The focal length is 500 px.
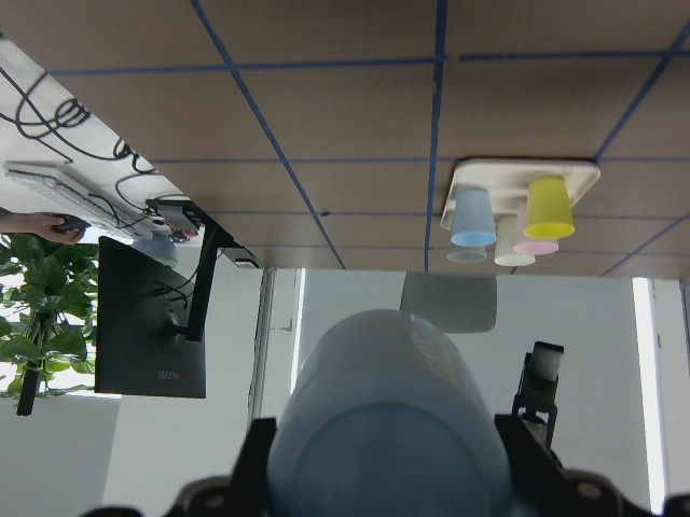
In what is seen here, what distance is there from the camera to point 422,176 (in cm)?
83.7

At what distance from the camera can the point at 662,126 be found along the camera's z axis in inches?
25.60

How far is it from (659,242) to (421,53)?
83.2 centimetres

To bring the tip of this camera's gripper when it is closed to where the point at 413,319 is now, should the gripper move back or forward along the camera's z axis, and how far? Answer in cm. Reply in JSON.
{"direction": "forward", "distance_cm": 1.9}

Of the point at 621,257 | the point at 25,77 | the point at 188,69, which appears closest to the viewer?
the point at 188,69

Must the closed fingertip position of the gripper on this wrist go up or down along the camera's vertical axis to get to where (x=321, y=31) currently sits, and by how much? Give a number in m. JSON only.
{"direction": "up", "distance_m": 0.293}

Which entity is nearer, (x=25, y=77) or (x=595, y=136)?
(x=595, y=136)

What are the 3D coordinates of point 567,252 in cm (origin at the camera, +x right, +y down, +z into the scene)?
(52.5, -1.4, 119.6)

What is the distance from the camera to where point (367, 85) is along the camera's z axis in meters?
0.603

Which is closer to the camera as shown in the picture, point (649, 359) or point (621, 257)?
point (621, 257)

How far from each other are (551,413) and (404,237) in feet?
2.331

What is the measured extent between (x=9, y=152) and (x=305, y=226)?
0.623 meters

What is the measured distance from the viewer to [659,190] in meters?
0.833

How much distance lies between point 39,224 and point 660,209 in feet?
4.985

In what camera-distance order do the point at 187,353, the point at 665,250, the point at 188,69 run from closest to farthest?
the point at 188,69
the point at 665,250
the point at 187,353

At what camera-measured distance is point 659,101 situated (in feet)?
1.966

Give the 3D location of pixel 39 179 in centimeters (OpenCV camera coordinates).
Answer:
(-68.0, -17.5, 110.5)

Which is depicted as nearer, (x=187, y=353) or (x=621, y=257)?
(x=621, y=257)

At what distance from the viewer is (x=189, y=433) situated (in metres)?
2.594

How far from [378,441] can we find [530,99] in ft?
1.918

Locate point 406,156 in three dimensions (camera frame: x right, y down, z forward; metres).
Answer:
(0.092, -0.158, 0.777)

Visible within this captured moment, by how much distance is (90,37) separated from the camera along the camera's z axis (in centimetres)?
54.6

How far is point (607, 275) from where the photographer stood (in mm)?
1368

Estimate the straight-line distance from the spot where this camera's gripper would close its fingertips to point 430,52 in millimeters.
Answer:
477

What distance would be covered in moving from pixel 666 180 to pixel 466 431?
84.0cm

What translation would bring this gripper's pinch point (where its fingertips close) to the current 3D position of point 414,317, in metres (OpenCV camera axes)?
(0.013, -0.036, 0.022)

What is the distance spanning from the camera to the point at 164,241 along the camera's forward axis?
1500 millimetres
